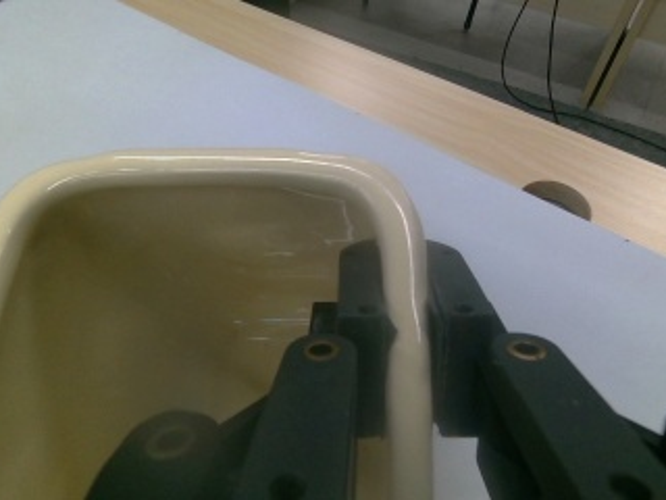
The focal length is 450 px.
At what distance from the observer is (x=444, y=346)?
7.7cm

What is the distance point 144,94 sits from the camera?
1.180ft

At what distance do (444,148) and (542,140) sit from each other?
78 mm

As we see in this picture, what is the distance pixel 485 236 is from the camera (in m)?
0.266

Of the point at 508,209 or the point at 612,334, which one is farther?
the point at 508,209

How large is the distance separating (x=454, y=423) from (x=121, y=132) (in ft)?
1.088

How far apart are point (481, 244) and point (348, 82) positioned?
0.208m

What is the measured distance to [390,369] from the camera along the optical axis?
7.7 cm

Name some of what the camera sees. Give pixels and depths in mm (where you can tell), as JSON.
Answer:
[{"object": "wooden strip", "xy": [581, 157], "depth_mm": 331}, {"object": "cup", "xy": [173, 313]}]

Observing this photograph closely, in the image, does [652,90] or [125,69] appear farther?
[652,90]

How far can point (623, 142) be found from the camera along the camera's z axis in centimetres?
126.9

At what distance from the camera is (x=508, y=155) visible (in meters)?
0.336

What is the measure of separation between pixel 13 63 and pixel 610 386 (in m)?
0.495

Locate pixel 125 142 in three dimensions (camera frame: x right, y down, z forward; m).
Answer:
(-0.147, -0.076, 0.328)

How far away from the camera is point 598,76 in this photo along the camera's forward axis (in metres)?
1.260

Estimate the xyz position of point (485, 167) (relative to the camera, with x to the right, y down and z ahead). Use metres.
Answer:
(0.114, -0.061, 0.330)

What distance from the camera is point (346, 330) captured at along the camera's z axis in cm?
7.7

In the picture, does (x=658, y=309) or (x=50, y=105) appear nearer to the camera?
(x=658, y=309)
